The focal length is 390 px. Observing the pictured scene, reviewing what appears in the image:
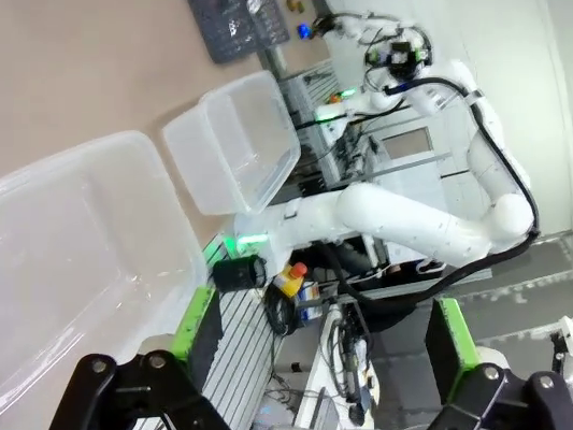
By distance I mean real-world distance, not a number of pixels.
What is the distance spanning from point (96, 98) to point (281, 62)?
4.399 ft

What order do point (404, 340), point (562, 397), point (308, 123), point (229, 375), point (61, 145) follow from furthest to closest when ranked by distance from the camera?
point (404, 340)
point (308, 123)
point (229, 375)
point (61, 145)
point (562, 397)

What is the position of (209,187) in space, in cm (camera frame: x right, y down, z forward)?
(-12.3, -4.3, 60.9)

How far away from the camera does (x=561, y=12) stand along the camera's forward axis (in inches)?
77.98

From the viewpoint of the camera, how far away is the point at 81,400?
8.0cm

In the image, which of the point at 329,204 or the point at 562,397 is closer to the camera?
the point at 562,397

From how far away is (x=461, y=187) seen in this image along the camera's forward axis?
2.866 m

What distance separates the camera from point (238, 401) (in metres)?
0.852

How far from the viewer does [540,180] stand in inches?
108.51

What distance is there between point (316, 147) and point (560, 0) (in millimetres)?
2074

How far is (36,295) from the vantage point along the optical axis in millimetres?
349

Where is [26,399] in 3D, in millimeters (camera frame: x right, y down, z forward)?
(-265, 187, 301)

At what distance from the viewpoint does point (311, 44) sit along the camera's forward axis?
6.910 ft

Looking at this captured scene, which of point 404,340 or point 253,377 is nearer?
point 253,377

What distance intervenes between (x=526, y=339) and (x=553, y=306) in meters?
0.413

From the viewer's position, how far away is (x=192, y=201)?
0.648 m

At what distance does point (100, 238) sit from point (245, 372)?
600 mm
